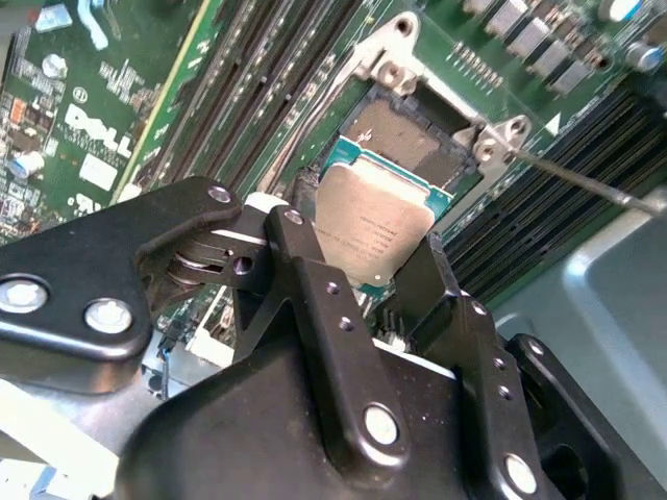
the green motherboard seen at (94, 126) depth from viewpoint = 158 millimeters
camera range to the cpu seen at (369, 233) = 147 millimeters
camera-to-point at (115, 169) distance = 169 millimeters
depth at the point at (311, 204) = 125 millimeters
camera proximity the point at (479, 220) vs the point at (215, 314) = The point at (479, 220)
camera depth of the point at (331, 97) = 148 millimeters
estimated depth of the point at (562, 16) = 131 millimeters
